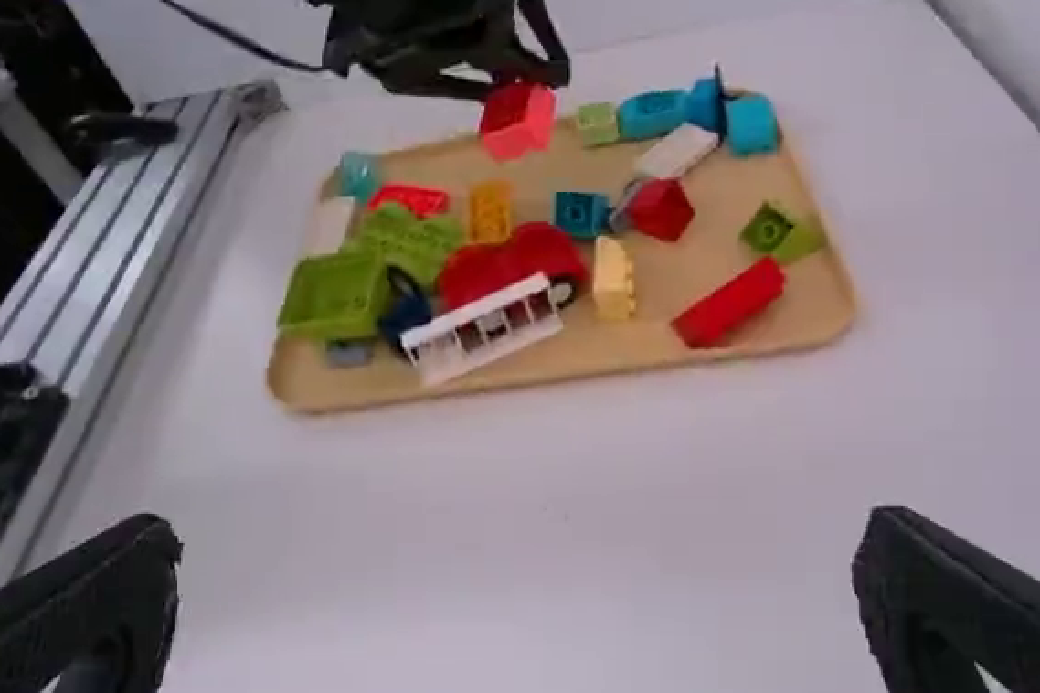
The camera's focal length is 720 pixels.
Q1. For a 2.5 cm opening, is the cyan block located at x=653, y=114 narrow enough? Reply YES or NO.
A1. NO

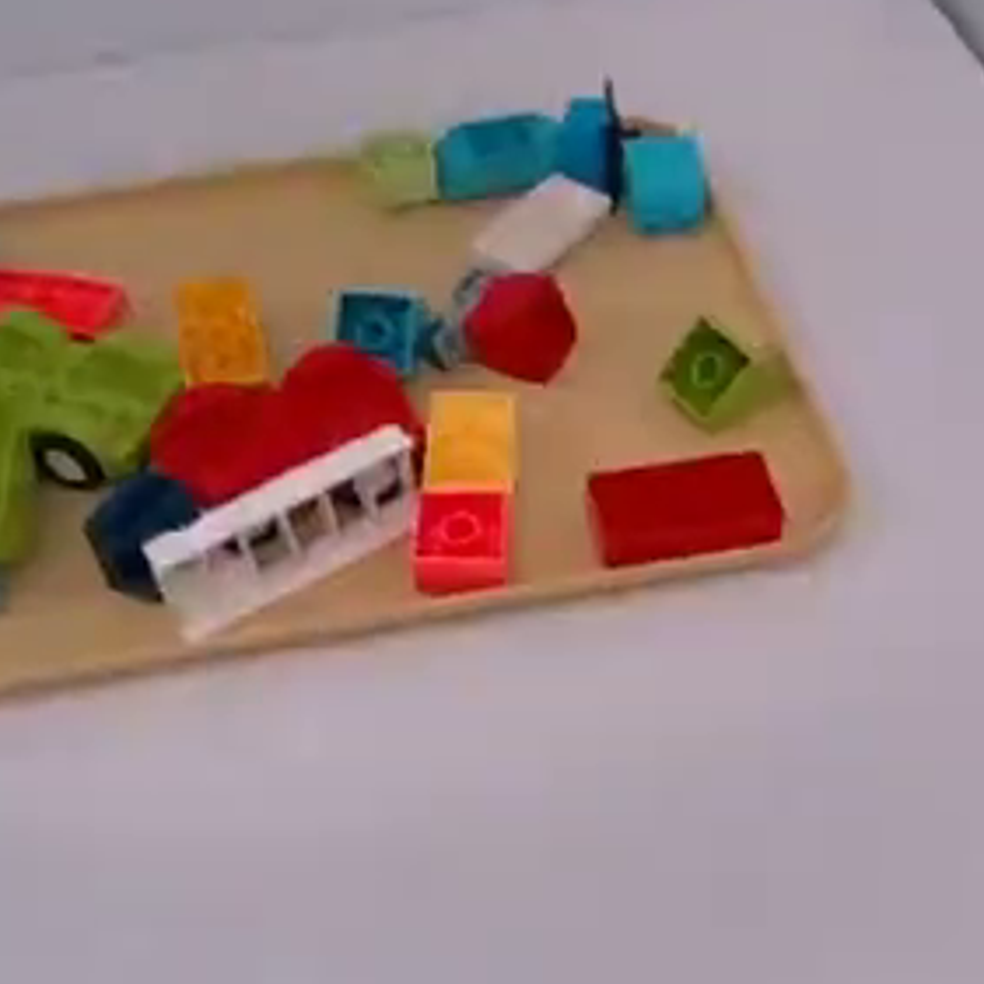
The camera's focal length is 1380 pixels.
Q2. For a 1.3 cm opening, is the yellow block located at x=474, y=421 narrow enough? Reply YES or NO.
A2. NO

